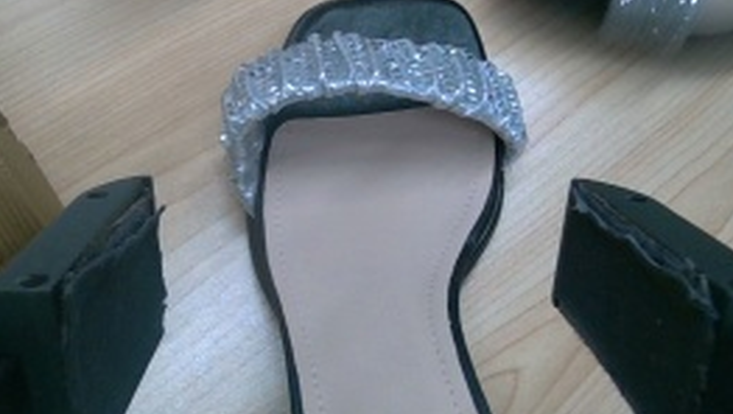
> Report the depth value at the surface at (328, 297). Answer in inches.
approximately 6.8 in
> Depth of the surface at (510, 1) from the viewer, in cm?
approximately 26.4 cm
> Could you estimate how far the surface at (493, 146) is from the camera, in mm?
approximately 210 mm
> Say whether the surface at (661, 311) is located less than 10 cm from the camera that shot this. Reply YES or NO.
YES
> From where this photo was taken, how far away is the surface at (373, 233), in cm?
approximately 18.8 cm
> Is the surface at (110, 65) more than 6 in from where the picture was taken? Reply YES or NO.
YES
